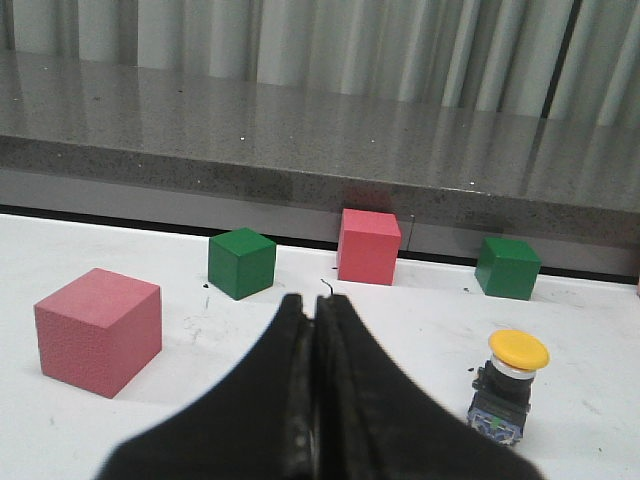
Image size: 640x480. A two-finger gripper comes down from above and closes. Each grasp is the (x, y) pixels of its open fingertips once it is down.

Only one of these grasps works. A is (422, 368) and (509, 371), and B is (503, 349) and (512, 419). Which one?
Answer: B

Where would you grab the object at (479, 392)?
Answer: [[463, 365], [554, 404]]

